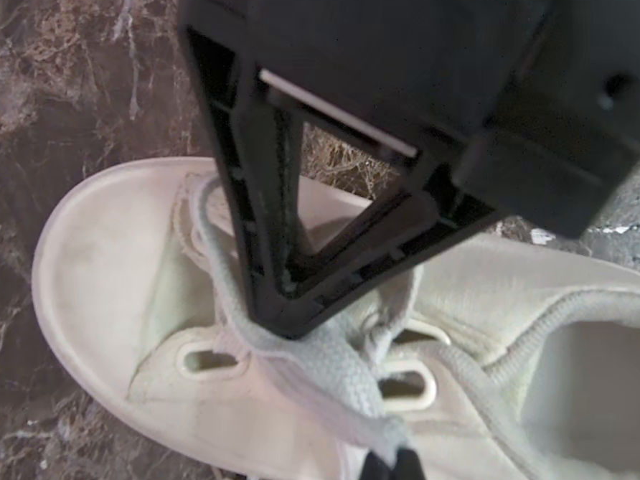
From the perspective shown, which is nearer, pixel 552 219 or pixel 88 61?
pixel 552 219

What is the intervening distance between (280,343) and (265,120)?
0.195 feet

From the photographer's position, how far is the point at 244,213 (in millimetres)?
111

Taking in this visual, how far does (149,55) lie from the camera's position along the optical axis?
0.754 feet

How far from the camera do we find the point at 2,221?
0.760 ft

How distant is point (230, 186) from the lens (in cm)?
10.4

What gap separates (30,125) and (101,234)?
0.334ft

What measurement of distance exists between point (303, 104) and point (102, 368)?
0.390 feet

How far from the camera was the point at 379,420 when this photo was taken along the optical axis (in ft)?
0.39

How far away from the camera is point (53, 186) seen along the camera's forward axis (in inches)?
9.05

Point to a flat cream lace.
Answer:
[341, 378]

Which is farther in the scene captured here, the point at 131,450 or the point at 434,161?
the point at 131,450

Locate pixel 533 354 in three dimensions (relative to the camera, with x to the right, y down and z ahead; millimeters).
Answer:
(54, 27, 118)

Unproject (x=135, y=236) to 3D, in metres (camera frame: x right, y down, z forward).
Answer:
(-0.058, -0.002, 0.165)

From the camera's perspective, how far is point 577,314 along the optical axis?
11.6 centimetres

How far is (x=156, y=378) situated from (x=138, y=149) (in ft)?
0.34

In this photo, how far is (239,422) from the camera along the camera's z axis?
161 millimetres

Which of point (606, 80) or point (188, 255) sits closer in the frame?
point (606, 80)
